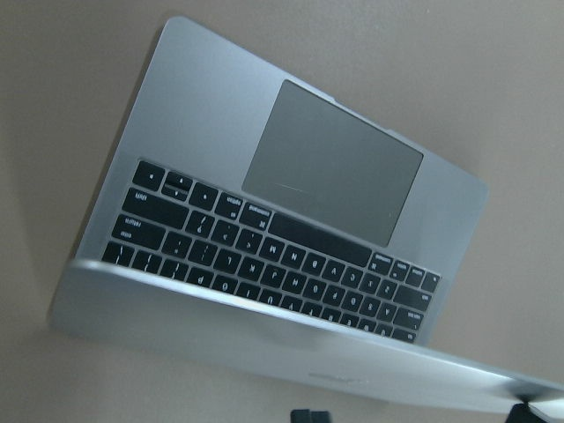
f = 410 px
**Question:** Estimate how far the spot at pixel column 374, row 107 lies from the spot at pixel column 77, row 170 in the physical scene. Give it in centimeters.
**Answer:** About 21.2 cm apart.

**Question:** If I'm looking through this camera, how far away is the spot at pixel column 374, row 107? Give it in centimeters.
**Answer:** Depth: 31.2 cm.

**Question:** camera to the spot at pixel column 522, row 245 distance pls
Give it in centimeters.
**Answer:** Looks like 39.4 cm.

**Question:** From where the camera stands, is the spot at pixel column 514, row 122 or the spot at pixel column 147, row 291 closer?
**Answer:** Looks like the spot at pixel column 147, row 291.

